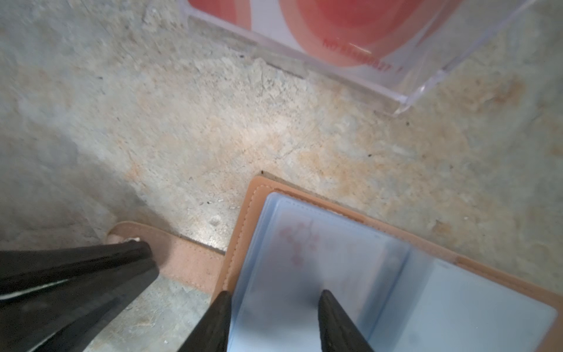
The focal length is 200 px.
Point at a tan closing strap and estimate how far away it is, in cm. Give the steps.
Pixel: (188, 255)
Edges: (110, 229), (218, 274)
Apparent span = sqrt((218 - 110)**2 + (274 - 229)**2) = 117 px
Real span ~ 6.1 cm
Distance = focal length * real span / apparent span = 200 * 6.1 / 117 = 10.4 cm
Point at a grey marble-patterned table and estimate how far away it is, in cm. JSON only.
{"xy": [213, 137], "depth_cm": 9.7}
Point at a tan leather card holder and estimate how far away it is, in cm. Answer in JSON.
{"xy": [240, 219], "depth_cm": 10.0}
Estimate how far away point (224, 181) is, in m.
0.10
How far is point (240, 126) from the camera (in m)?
0.10
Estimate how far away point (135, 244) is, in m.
0.10
